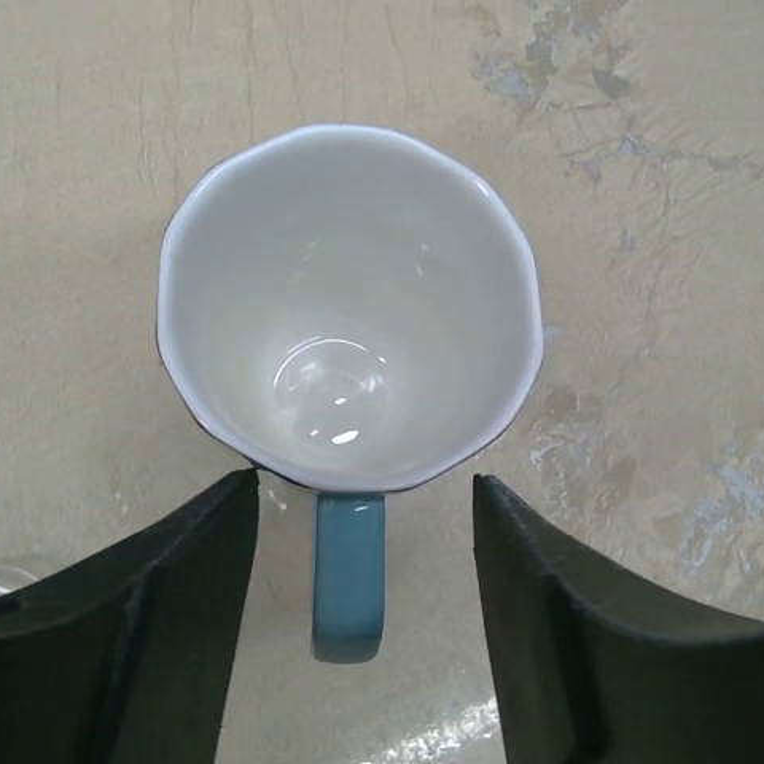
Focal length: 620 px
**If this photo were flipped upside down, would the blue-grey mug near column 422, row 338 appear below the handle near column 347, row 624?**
yes

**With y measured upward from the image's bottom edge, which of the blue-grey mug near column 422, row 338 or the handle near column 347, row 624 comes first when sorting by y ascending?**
the handle

